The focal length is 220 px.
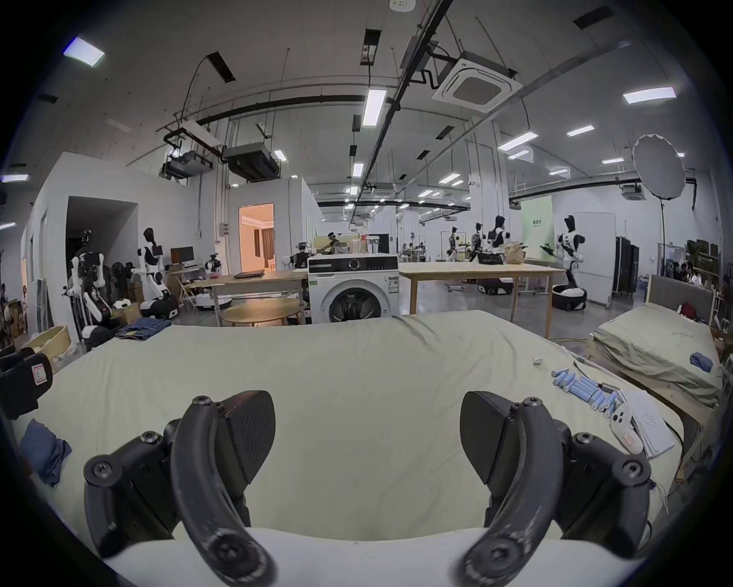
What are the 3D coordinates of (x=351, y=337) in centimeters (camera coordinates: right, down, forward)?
(-5.7, 16.4, 80.3)

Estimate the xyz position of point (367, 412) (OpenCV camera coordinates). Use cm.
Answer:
(0.3, 24.4, 40.3)

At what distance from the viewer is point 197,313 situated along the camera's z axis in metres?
3.027

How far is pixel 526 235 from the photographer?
411.7cm

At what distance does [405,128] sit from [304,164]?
449.3cm

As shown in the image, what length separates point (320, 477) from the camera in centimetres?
24.7

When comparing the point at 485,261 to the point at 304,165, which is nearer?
the point at 485,261

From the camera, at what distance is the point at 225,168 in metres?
4.841

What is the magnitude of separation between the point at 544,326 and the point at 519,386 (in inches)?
98.86

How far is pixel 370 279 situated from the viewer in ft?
4.537

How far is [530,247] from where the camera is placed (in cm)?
398.9

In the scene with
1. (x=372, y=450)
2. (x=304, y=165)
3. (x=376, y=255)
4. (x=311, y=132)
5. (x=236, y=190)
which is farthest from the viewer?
(x=304, y=165)

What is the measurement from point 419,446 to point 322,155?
392.72 inches

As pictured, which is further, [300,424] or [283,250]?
[283,250]

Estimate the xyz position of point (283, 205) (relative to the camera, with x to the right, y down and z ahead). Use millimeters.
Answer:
(-2424, -2554, 5706)

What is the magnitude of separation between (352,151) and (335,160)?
0.981m

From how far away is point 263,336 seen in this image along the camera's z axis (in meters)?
0.815

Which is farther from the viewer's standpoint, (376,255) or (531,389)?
(376,255)

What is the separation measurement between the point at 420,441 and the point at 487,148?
7.821m

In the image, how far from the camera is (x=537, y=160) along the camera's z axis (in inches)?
225.52

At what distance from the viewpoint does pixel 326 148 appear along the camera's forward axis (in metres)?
7.444

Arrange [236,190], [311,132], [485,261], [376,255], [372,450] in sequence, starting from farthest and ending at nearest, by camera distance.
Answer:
[311,132]
[236,190]
[485,261]
[376,255]
[372,450]

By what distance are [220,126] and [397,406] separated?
7288mm
